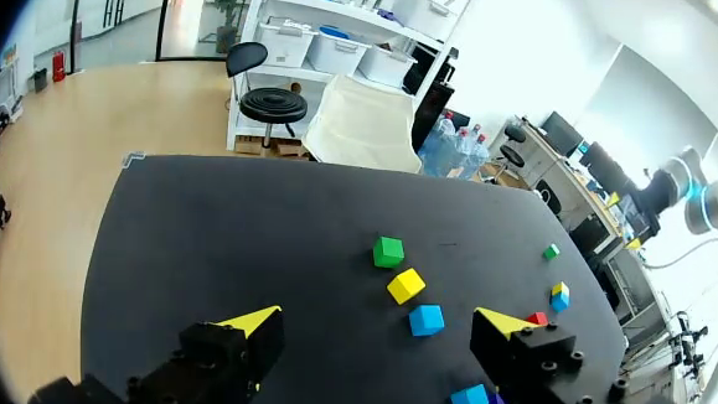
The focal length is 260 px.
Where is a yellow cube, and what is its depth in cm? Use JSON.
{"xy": [407, 284], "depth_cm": 31.2}
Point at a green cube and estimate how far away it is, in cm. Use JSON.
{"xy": [387, 250], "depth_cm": 33.7}
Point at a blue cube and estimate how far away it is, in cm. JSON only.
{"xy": [427, 319], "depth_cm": 28.8}
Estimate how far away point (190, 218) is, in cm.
27.1
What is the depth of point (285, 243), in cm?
31.5
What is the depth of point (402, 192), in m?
0.49
